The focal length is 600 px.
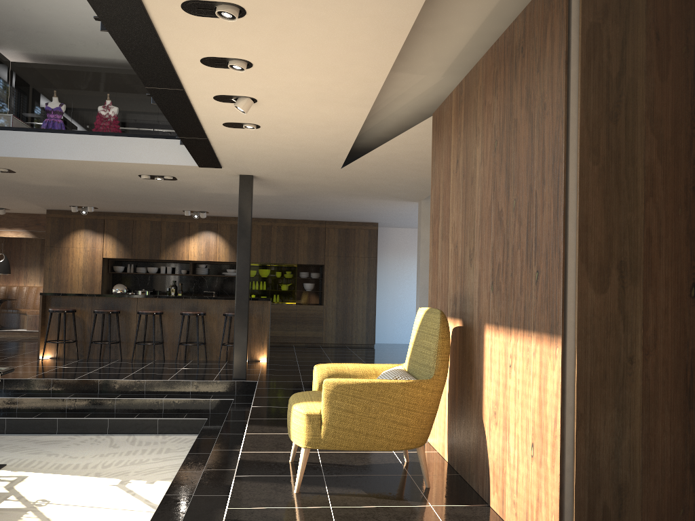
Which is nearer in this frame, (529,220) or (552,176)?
(552,176)

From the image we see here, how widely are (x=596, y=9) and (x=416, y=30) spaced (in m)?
1.71

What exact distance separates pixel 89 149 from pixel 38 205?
17.1ft

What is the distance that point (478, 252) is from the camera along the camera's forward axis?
3744 mm

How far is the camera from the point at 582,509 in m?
2.58

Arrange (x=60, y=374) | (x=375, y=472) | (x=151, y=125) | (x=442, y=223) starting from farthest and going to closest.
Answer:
(x=151, y=125) > (x=60, y=374) > (x=442, y=223) > (x=375, y=472)

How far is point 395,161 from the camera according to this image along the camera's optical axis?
22.6 feet

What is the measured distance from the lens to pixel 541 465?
9.06 ft

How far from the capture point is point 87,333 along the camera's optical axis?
31.5ft

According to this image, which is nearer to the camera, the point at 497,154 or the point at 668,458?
the point at 668,458

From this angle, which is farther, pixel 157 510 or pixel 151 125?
pixel 151 125

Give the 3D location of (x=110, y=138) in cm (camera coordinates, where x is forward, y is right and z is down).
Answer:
(737, -290, -159)

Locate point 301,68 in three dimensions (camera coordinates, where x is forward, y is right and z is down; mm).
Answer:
(4070, -310, -1357)

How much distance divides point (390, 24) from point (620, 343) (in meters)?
2.08

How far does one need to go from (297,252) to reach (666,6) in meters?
10.5

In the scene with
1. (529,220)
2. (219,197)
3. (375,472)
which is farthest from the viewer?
(219,197)

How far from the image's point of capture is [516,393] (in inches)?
121

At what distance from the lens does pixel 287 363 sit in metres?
9.71

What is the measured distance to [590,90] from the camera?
2647mm

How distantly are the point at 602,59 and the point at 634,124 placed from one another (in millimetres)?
320

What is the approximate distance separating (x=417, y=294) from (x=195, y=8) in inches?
281

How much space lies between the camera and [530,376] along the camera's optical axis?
2912 millimetres

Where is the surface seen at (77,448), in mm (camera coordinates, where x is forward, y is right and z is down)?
(6373, -2857, 1900)
